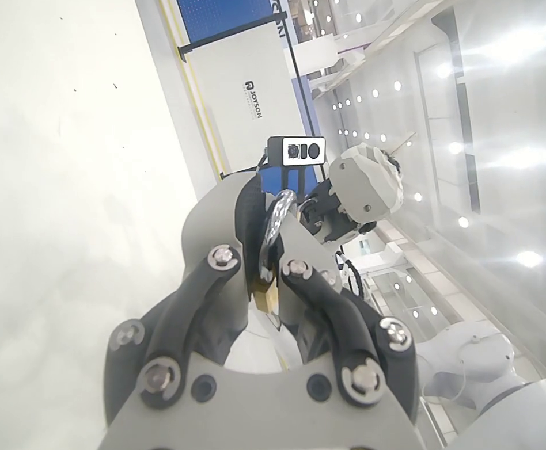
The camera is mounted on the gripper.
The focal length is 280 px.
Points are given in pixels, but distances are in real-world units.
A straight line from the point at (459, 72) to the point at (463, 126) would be 0.7 metres long.
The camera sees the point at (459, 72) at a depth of 3.4 metres.
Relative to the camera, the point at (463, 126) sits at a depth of 3.7 metres.
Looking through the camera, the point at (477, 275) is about 4.5 metres away.
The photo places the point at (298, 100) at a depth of 2.8 metres.
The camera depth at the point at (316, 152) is 0.3 metres.
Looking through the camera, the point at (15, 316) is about 0.2 metres away.
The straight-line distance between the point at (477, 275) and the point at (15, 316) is 5.6 metres.
